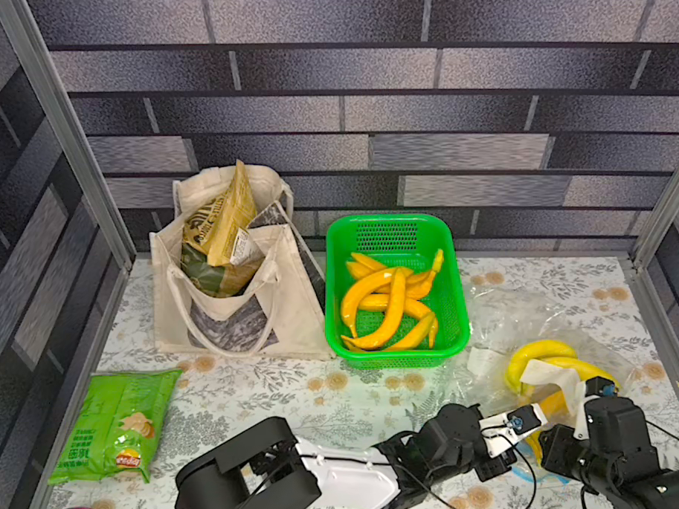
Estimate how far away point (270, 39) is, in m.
0.904
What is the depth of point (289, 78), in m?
0.958
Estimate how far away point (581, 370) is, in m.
0.914
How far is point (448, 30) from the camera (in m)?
0.900
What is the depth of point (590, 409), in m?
0.662
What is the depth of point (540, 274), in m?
1.205
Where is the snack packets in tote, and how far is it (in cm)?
(212, 226), 95.2 cm
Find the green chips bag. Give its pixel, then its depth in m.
(119, 420), 0.904 m
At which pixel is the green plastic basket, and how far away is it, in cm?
(404, 241), 121.5 cm
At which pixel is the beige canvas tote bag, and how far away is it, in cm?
(277, 310), 92.0 cm
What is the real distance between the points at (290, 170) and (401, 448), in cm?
63.6
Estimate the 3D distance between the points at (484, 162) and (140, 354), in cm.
79.0
